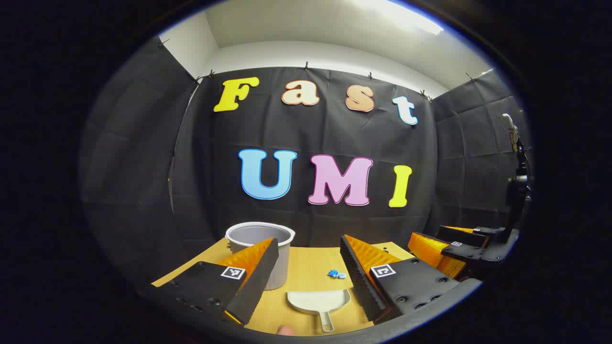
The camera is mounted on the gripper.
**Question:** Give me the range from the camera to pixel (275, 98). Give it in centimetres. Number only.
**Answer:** 73.9

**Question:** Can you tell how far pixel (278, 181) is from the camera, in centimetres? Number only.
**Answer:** 74.0

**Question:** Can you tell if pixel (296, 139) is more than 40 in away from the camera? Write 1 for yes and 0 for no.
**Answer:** 0

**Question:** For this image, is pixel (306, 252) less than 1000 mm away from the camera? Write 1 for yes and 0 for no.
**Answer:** 1

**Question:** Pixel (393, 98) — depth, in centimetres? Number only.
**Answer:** 76.6

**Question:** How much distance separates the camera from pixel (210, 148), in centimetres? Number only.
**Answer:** 72.5

